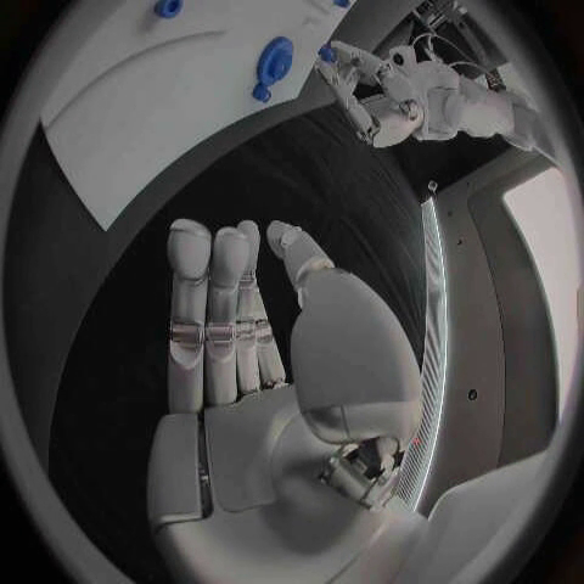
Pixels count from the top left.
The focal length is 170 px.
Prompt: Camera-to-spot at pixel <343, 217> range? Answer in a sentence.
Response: The depth at the spot at pixel <343, 217> is 0.935m.

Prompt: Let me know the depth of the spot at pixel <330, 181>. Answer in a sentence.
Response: The camera is separated from the spot at pixel <330, 181> by 0.941m.

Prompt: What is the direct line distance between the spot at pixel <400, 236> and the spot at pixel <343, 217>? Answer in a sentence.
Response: The distance separating the spot at pixel <400, 236> and the spot at pixel <343, 217> is roughly 0.859m.

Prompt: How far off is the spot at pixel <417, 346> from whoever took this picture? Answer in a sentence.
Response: Measured from the camera, the spot at pixel <417, 346> is 1.177m away.

